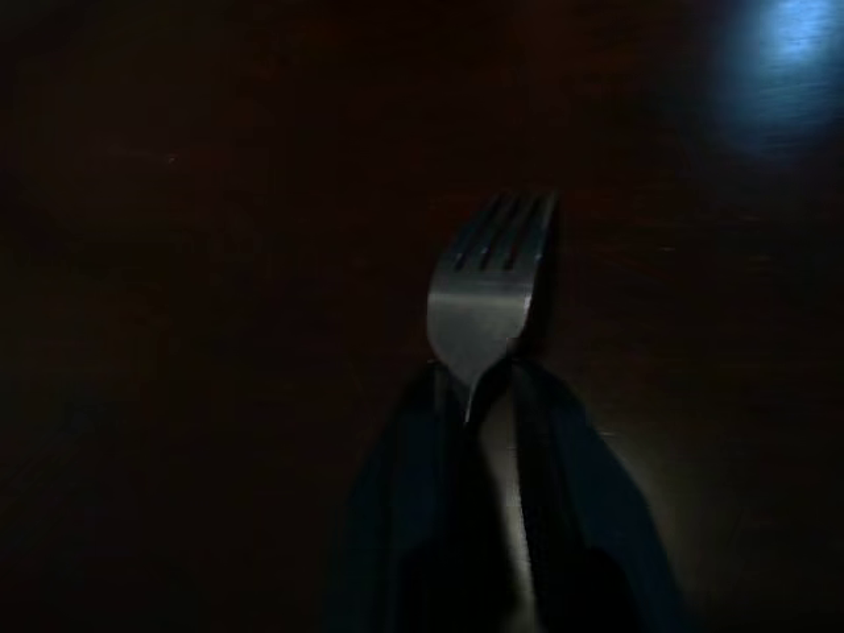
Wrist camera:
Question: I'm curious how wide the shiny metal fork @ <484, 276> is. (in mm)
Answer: Maybe 21 mm.

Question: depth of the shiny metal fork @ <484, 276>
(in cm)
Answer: It's roughly 11.0 cm from the lens.

